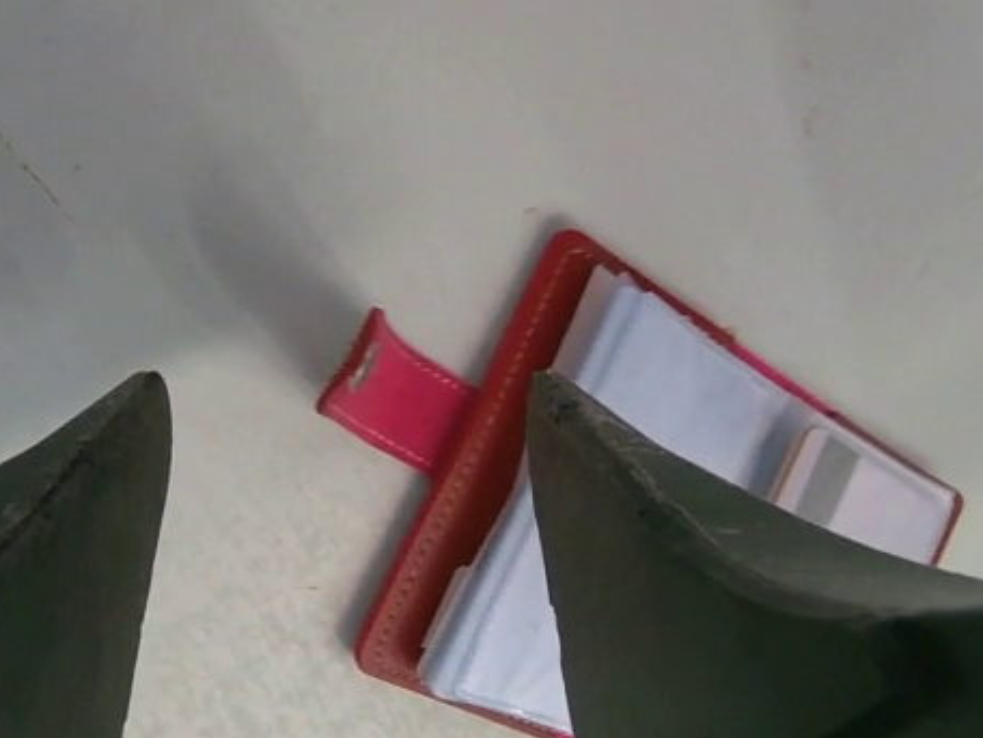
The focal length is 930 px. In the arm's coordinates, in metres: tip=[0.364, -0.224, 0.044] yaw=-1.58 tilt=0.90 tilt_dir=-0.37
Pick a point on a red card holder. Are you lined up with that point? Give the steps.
Red card holder: pixel (386, 378)
Where the gripper would land if lowered vertically: (276, 361)
Offset right in the image ≈ 0.024 m
Offset up in the image ≈ -0.005 m
Image right, in the arm's axes = (cos(yaw), sin(yaw)) = (cos(-1.58), sin(-1.58)) = (-0.009, -1.000)
Image up, in the arm's axes = (-sin(yaw), cos(yaw)) = (1.000, -0.009)
Move = offset right × image right + offset up × image up = 0.024 × (-0.009, -1.000) + (-0.005) × (1.000, -0.009) = (-0.005, -0.024) m
Goal = tip + move = (0.364, -0.224) + (-0.005, -0.024) = (0.359, -0.248) m
Distance to move = √((-0.005)² + (-0.024)²) = 0.025 m
Lined up (within 0.02 m)? 0.025 ≥ 0.02, so no
